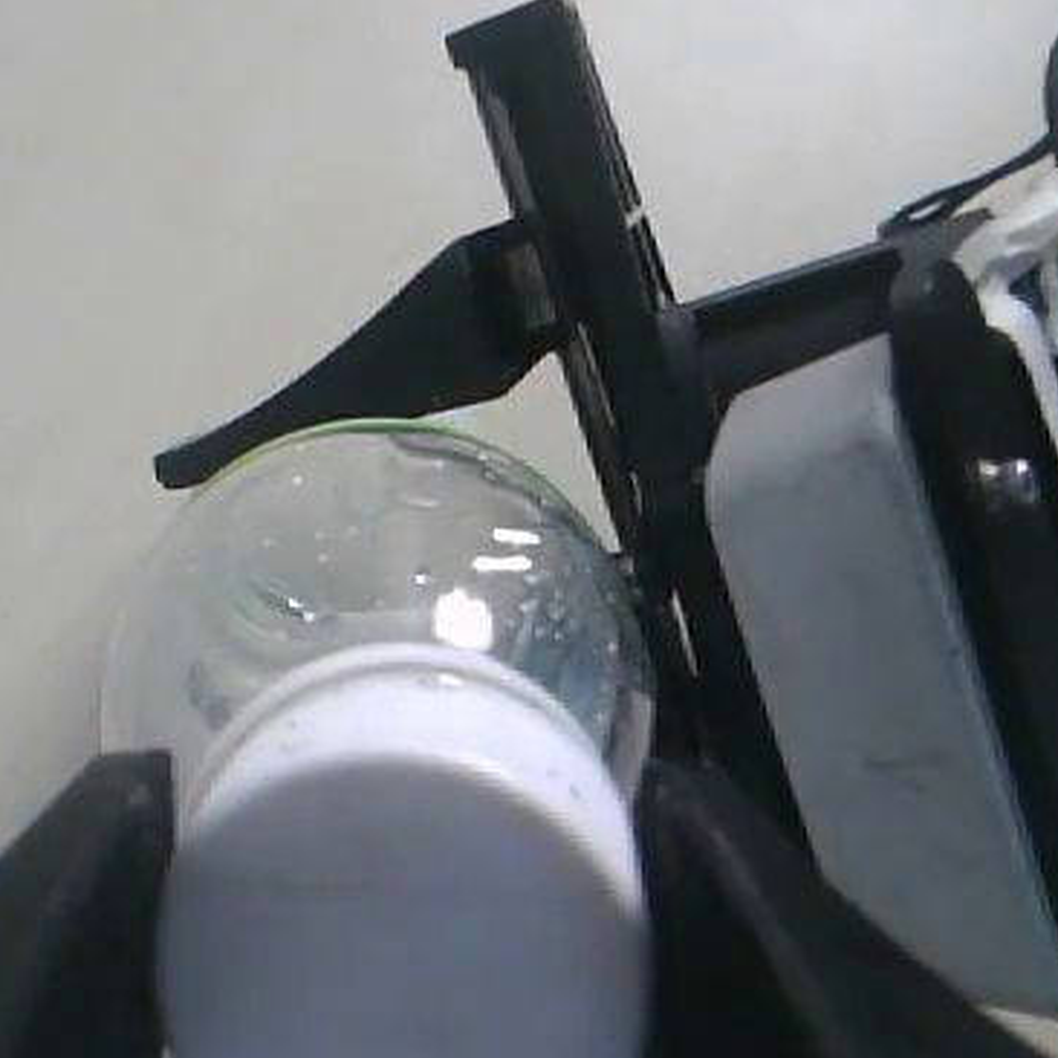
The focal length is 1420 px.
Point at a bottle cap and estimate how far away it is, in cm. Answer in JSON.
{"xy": [449, 1033], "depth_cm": 7.9}
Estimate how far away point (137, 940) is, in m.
0.10
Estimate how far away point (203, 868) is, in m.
0.10
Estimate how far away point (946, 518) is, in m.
0.15
